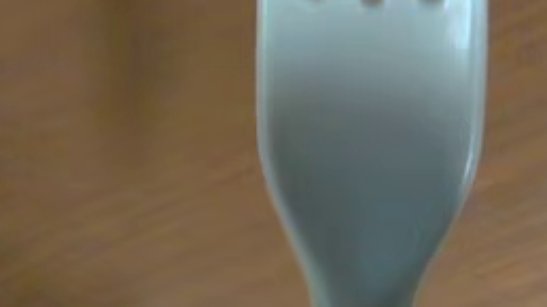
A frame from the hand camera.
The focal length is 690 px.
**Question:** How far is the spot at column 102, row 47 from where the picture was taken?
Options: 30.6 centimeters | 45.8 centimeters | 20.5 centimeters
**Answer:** 30.6 centimeters

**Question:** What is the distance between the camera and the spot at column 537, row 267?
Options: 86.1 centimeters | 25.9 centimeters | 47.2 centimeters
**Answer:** 25.9 centimeters

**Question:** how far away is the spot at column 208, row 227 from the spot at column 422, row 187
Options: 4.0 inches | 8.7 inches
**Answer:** 8.7 inches

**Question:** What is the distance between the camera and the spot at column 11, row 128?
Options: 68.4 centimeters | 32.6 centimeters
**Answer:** 32.6 centimeters

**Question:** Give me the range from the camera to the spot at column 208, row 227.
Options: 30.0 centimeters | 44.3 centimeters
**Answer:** 30.0 centimeters

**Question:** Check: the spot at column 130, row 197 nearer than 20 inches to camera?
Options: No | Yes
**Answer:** Yes

